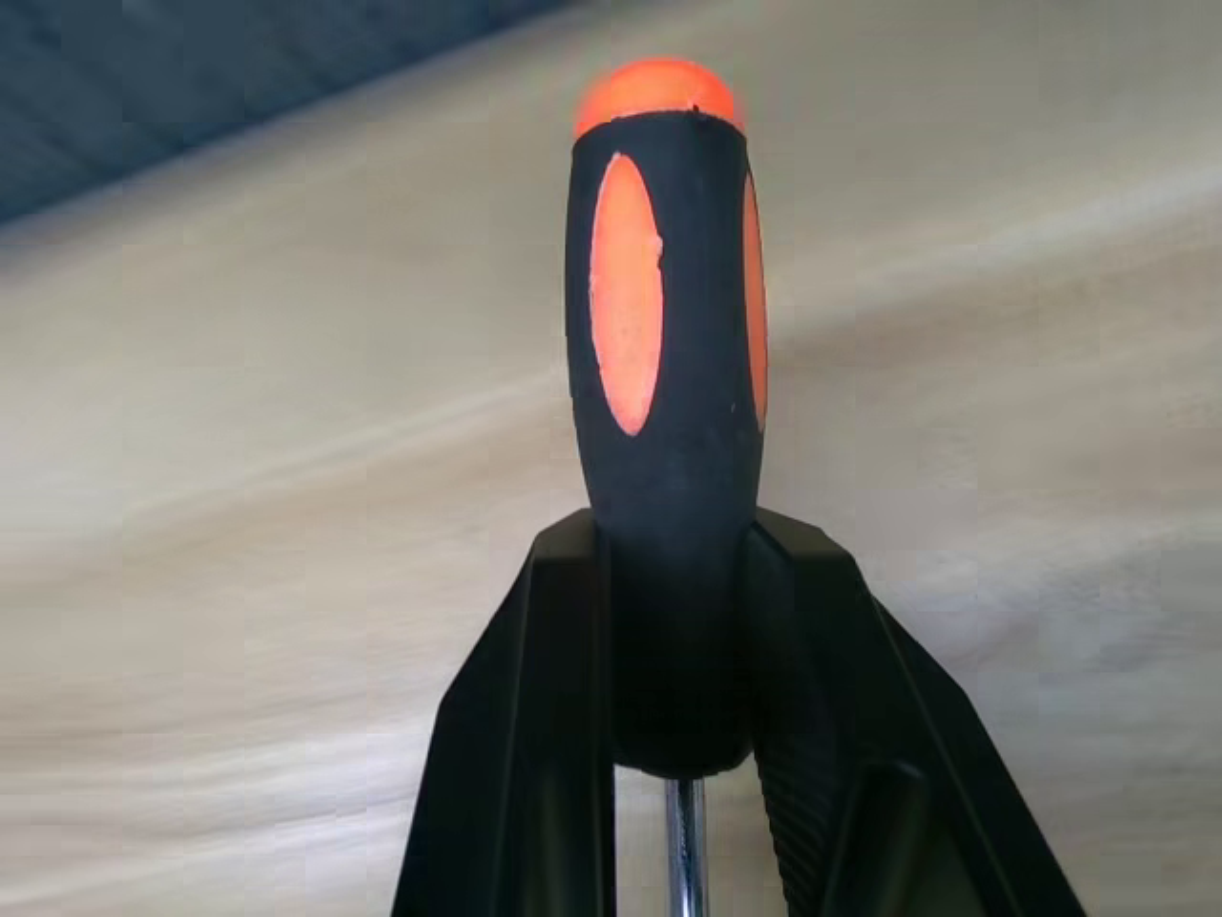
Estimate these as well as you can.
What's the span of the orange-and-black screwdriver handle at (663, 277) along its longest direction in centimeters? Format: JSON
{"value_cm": 8.2}
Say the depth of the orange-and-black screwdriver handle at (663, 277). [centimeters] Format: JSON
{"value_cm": 8.3}
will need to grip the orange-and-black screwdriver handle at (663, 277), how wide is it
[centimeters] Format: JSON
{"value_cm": 2.2}
